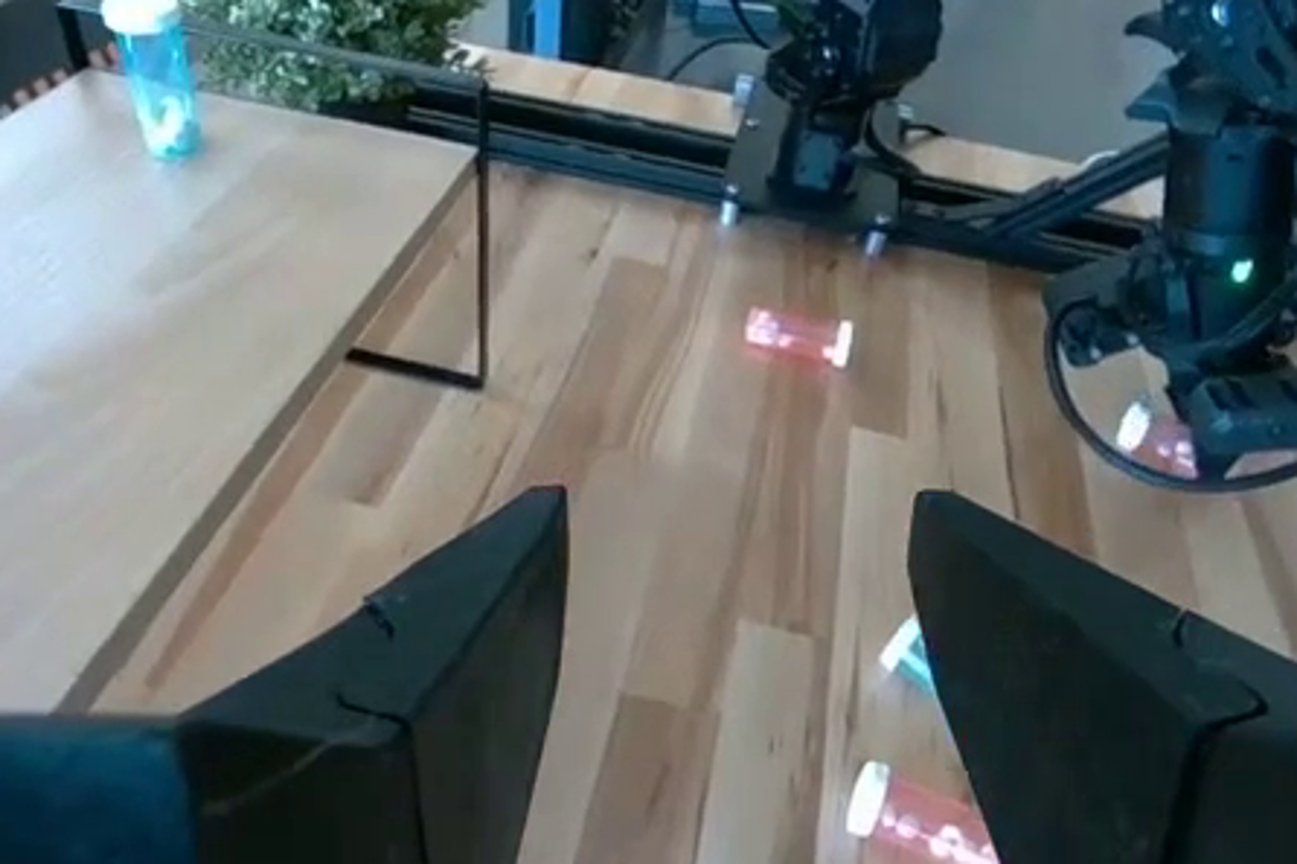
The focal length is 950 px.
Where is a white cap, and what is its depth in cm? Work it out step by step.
Location: (138, 10)
Edges: (100, 11), (178, 11)
Size in pixels = 178 − 100 = 78 px
True size ≈ 2.9 cm
Depth = focal length × true size / size in pixels = 950 × 2.9 / 78 = 35.3 cm
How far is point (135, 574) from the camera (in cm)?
24.6
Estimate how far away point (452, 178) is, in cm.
40.5
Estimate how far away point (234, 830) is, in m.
0.036
